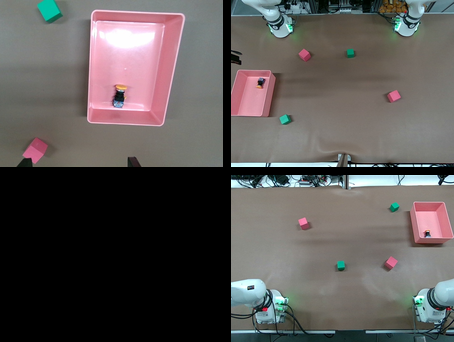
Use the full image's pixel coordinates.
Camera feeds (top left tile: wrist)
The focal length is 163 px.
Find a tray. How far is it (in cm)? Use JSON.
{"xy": [173, 67], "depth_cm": 45.6}
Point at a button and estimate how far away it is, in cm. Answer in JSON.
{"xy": [119, 96], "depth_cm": 55.7}
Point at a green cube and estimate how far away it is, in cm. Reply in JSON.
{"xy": [49, 10], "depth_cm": 46.0}
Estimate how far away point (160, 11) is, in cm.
49.4
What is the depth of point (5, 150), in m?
0.677
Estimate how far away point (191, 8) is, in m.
0.489
